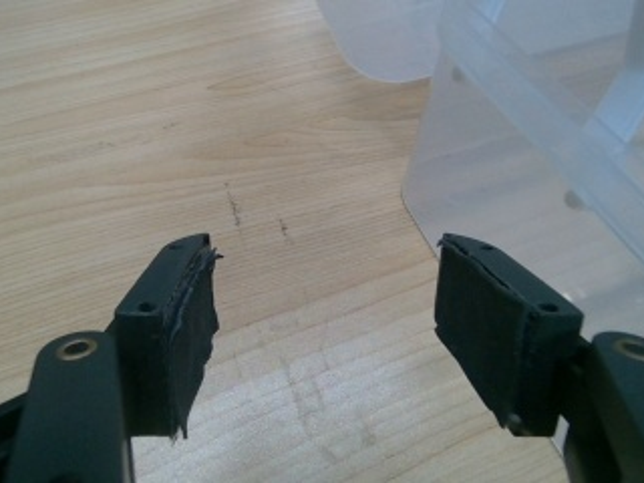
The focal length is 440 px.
Out of point x=316, y=286 and point x=276, y=87, the one further from the camera is point x=276, y=87.
Comparing how far point x=397, y=399 and point x=284, y=238 are from the camera, the farther is point x=284, y=238.
The camera is separated from point x=67, y=228 by 8.2 inches.
The range from the camera to point x=582, y=139 is 4.6 inches.
